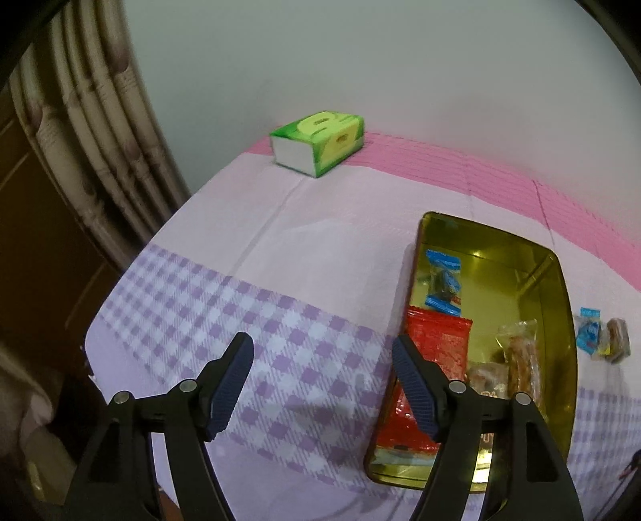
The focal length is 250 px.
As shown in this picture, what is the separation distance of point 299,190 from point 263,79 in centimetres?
33.9

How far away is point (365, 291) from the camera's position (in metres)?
0.229

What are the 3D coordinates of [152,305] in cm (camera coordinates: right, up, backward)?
(-19.5, -4.1, -23.6)

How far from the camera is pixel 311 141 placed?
0.303 m

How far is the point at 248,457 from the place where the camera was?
0.145 metres

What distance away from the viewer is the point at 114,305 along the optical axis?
23.8cm

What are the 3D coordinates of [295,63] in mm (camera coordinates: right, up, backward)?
(-52, 419, -365)

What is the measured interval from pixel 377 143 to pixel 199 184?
0.697 m

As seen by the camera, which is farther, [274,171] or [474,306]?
[274,171]

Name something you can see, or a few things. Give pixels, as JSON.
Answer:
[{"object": "gold tin", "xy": [555, 281]}]

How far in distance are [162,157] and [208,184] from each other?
0.575 m

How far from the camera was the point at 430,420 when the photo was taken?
64 mm

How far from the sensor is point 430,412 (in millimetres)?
66

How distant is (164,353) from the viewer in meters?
0.202

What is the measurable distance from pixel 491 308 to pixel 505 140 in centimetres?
34.2

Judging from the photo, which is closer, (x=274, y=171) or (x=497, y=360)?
(x=497, y=360)

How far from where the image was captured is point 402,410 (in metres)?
0.137
